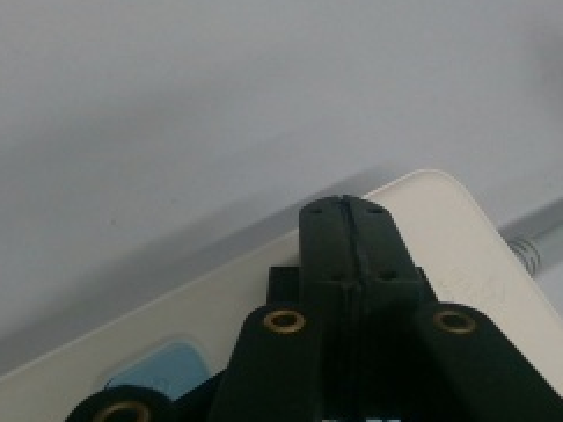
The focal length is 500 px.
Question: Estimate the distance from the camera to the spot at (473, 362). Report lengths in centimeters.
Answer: 6.2

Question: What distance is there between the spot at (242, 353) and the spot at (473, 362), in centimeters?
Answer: 2.9

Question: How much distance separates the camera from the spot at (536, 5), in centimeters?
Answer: 23.2

